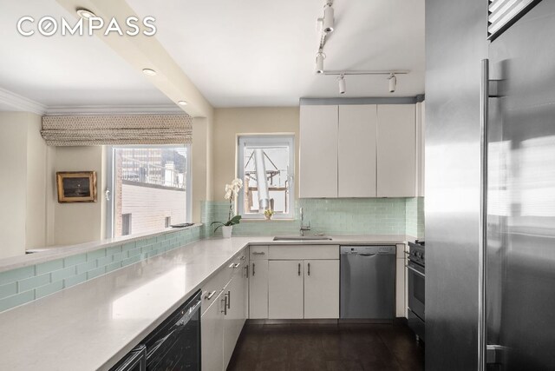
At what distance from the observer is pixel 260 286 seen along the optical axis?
3520 mm

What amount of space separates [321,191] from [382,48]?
5.66 ft

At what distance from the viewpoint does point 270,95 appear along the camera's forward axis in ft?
12.1

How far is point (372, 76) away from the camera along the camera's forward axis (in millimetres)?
3203

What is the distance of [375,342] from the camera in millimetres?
3107

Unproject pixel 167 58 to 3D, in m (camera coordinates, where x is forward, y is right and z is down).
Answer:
(2.62, -0.87, -1.01)

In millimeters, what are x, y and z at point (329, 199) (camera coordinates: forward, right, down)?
(4121, 647, 174)

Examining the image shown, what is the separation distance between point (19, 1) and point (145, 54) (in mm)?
765

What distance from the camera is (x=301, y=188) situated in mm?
3842

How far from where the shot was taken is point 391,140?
3811 mm

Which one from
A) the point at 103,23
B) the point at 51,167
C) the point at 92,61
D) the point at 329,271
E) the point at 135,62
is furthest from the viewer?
the point at 51,167

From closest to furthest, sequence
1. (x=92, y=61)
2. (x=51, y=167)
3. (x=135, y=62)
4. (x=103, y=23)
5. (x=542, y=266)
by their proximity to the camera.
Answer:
(x=542, y=266)
(x=103, y=23)
(x=135, y=62)
(x=92, y=61)
(x=51, y=167)

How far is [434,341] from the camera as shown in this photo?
1.17 metres

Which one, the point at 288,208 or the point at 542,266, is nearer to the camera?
the point at 542,266

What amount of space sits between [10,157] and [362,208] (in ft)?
13.9

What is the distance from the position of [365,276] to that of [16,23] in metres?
3.66

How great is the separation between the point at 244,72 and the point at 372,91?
4.94 ft

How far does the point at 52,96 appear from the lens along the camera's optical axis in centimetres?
377

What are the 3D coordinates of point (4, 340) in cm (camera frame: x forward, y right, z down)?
(101, -83, 47)

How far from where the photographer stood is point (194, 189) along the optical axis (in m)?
3.74

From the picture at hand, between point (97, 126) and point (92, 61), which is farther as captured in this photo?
point (97, 126)

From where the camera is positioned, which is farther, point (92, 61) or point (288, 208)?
point (288, 208)

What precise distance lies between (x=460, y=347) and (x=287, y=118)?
11.4 feet
